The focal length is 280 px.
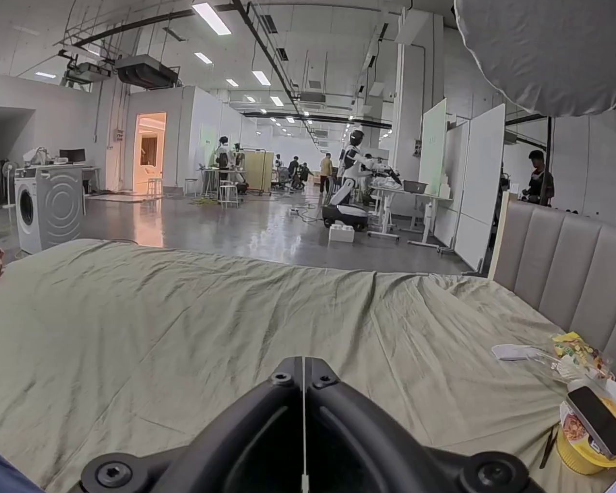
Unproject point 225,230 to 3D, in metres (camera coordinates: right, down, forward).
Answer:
(-1.143, -0.214, 3.705)

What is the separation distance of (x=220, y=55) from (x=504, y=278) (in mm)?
8133

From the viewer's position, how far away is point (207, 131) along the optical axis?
6811 mm

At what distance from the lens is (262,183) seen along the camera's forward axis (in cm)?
706.3

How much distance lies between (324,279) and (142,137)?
782.6cm

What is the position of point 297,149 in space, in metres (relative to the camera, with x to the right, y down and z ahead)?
(-0.269, -2.602, 7.058)

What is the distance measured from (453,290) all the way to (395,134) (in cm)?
541.8

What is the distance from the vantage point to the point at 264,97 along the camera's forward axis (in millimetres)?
7004

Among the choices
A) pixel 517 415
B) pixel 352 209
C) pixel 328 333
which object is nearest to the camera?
pixel 517 415

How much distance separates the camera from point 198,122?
6.366 meters

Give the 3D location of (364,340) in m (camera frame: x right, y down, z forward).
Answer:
(0.126, 0.210, 0.588)

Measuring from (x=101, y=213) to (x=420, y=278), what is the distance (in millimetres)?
5309

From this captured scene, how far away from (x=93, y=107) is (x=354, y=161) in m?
6.979

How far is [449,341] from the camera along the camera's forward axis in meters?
0.586

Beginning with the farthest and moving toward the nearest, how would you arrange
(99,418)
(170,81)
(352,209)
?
(170,81) > (352,209) > (99,418)

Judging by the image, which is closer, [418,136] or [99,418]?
[99,418]

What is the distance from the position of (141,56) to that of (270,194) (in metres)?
4.863

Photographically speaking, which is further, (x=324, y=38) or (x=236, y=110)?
(x=236, y=110)

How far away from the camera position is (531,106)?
84.3 cm

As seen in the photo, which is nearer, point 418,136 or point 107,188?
point 418,136

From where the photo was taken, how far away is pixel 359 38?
5.461 m

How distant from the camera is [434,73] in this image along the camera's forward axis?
4.981 metres

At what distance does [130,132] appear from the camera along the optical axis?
6.121 metres
